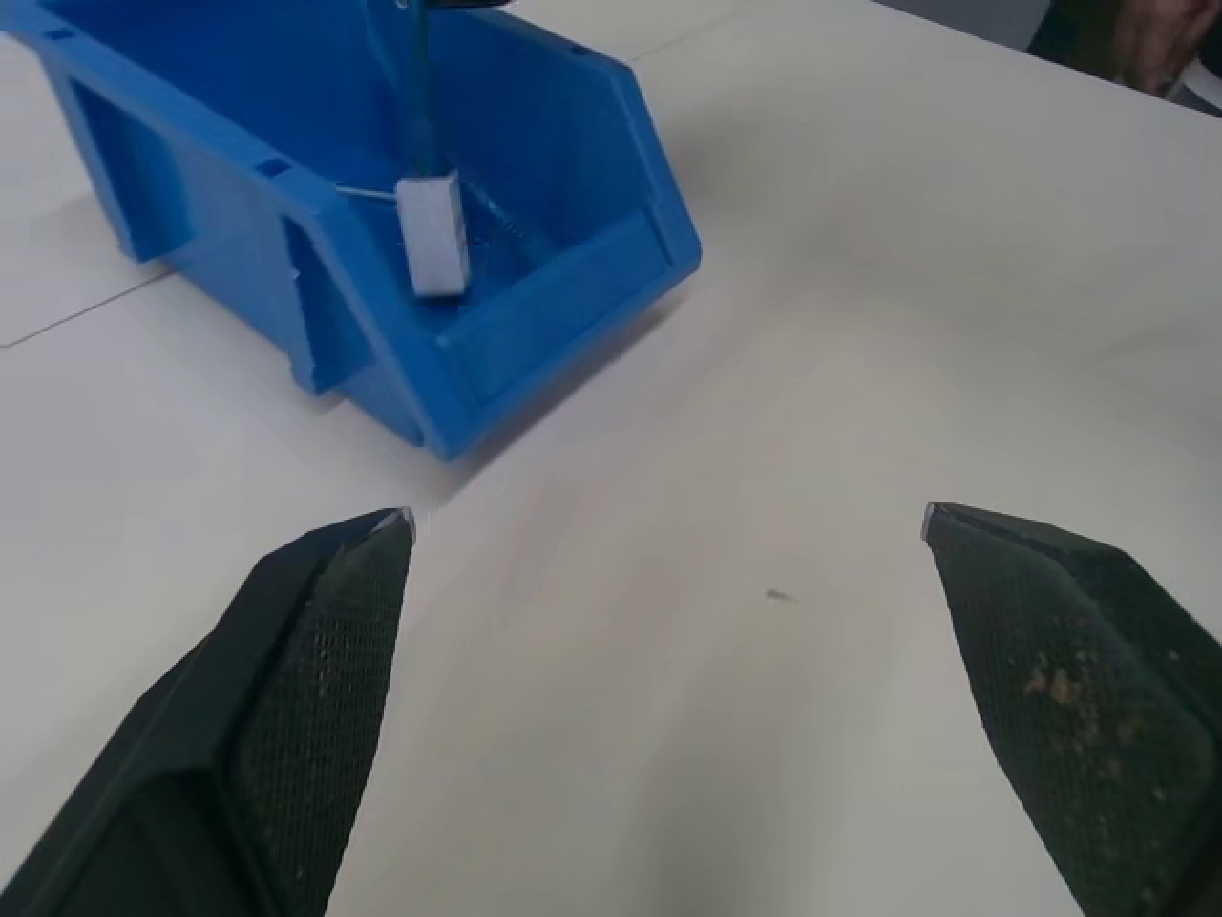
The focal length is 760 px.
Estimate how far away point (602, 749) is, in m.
0.17
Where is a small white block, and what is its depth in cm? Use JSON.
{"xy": [430, 220], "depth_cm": 24.5}
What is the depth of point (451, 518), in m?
0.21
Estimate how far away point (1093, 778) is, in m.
0.07
